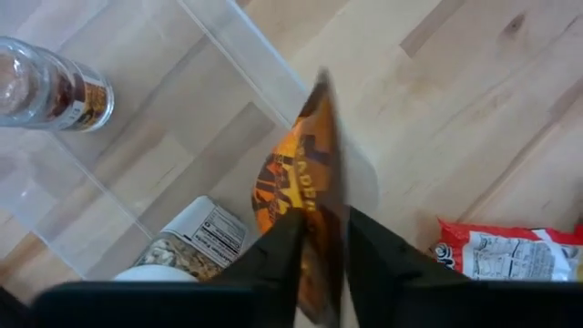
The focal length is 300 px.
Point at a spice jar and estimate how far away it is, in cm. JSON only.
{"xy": [56, 92], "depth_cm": 13.7}
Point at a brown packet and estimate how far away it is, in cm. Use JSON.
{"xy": [301, 179], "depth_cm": 10.1}
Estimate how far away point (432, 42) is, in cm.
19.7
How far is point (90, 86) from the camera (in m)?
0.159
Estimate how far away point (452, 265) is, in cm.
18.7
